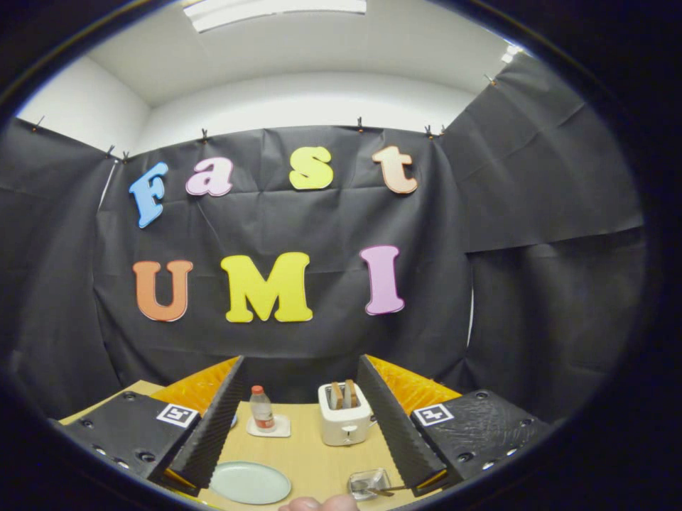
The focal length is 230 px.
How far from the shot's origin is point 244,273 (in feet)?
2.719

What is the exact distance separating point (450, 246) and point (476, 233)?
0.142 metres

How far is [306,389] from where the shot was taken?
30.29 inches

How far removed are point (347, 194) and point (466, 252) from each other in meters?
0.599

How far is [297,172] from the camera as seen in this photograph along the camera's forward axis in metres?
0.944

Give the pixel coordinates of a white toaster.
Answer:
(345, 421)

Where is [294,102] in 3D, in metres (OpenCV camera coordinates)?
(-0.227, -1.059, 1.050)

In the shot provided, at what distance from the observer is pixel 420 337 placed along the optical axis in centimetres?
86.4

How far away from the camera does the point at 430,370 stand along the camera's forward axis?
0.834 m

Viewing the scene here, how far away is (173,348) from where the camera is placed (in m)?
0.697

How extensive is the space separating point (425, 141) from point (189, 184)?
1.227 meters

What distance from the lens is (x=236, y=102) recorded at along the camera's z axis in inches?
39.99

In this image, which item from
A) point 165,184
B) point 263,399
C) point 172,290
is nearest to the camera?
point 263,399

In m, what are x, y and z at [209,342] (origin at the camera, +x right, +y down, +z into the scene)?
(-0.514, 0.403, 0.742)

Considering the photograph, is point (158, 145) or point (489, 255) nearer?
point (489, 255)

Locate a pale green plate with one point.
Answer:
(250, 482)

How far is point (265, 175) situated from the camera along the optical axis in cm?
92.1

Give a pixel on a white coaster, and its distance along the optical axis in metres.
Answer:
(269, 427), 0.445 metres

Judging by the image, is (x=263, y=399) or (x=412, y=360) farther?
(x=412, y=360)

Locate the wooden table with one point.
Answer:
(307,455)

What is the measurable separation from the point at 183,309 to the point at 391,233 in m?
0.935

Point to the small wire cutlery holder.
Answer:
(368, 482)
